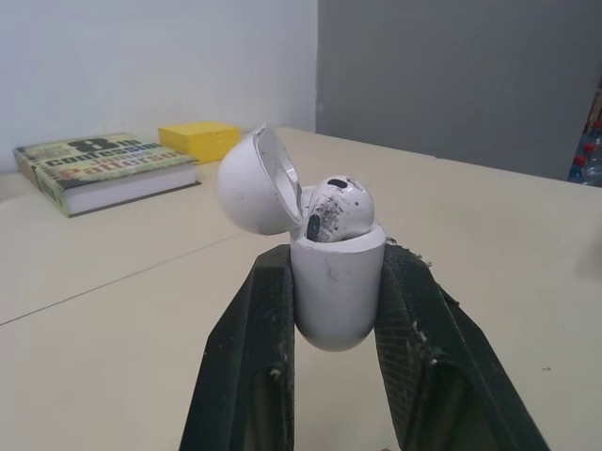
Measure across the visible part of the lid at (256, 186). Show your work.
True size ≈ 1.7 cm
Edges: (220, 204), (294, 169)
Size in pixels = sqrt((294 - 220)^2 + (204 - 169)^2) = 82 px
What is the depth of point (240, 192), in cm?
7.1
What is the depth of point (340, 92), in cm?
85.3
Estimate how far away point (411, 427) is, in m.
0.066
